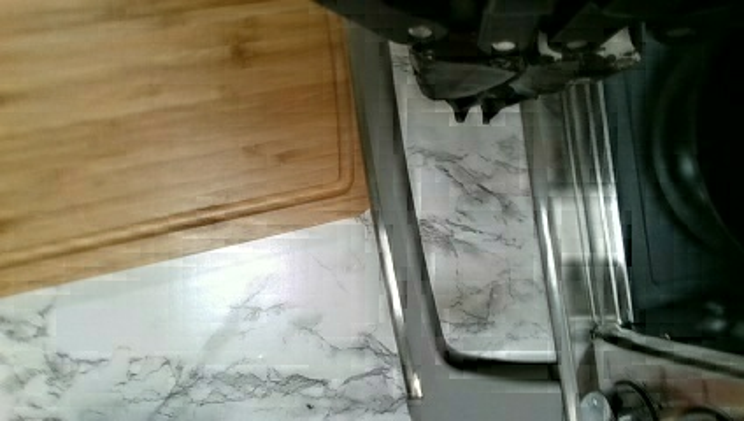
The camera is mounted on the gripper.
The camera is 14 inches above the countertop.
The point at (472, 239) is 0 inches above the countertop.
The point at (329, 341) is 0 inches above the countertop.
